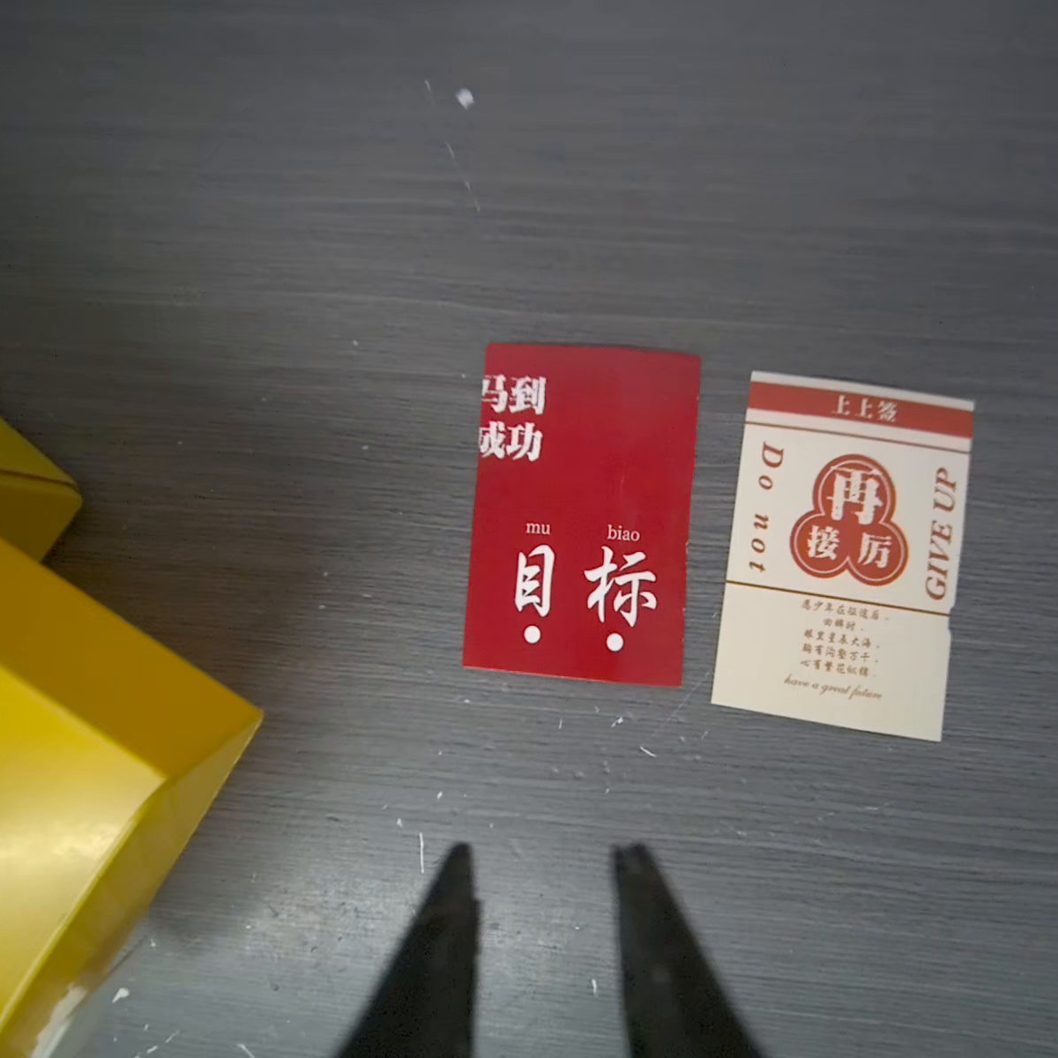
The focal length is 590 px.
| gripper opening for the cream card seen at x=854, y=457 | 9.8 cm |
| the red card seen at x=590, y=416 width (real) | 9.6 cm |
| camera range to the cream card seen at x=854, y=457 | 26.1 cm |
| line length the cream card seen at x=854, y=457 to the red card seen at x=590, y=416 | 11.8 cm |
